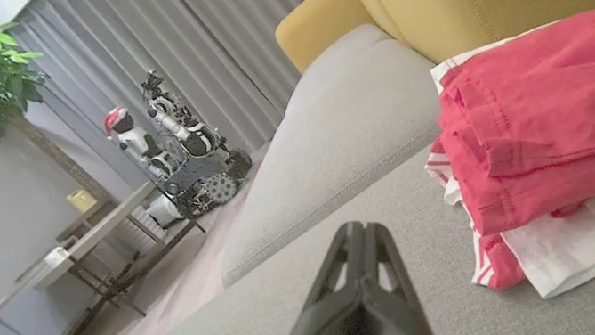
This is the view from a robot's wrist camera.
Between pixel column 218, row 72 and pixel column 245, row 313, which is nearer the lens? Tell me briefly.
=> Going with pixel column 245, row 313.
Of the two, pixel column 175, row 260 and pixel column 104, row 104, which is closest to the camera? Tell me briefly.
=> Going with pixel column 175, row 260.
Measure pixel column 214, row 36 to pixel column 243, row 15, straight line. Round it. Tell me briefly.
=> Just about 1 foot.
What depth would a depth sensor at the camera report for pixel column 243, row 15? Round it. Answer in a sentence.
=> I'd estimate 12 feet.
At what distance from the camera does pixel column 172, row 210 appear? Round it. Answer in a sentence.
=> Pixel column 172, row 210 sits about 12 feet away.
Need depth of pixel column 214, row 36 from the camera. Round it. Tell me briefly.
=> Somewhere near 12 feet.
